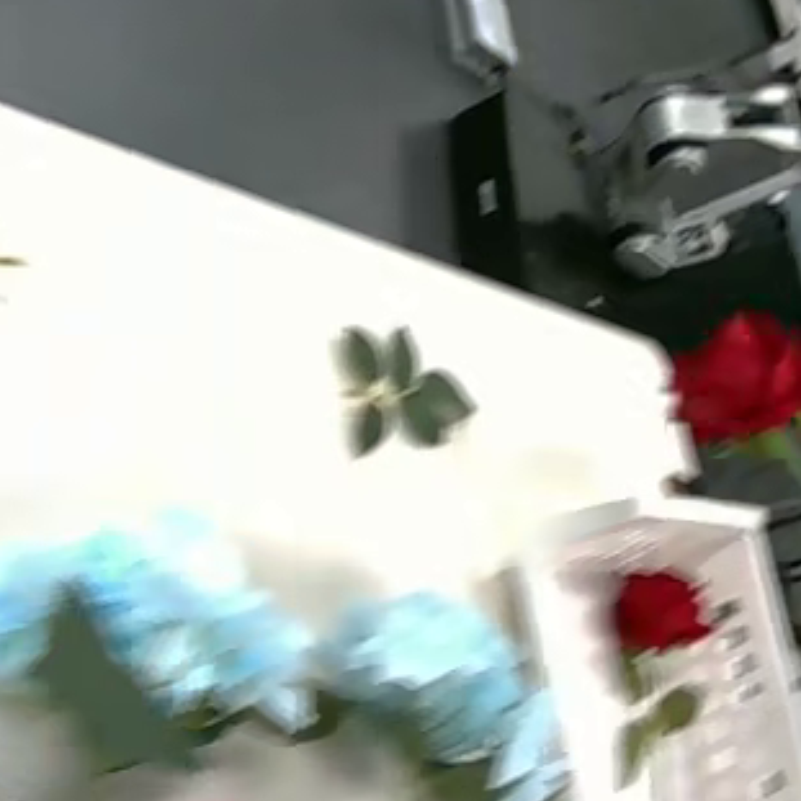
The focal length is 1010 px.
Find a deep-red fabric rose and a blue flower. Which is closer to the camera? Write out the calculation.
Deep-red fabric rose: at (658, 611), depth ≈ 82.3 cm
Blue flower: at (457, 681), depth ≈ 57.5 cm
Compare the depths: 57.5 < 82.3
Closer: blue flower
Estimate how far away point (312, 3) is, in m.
2.195
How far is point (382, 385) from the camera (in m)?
0.721
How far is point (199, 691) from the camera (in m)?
0.432
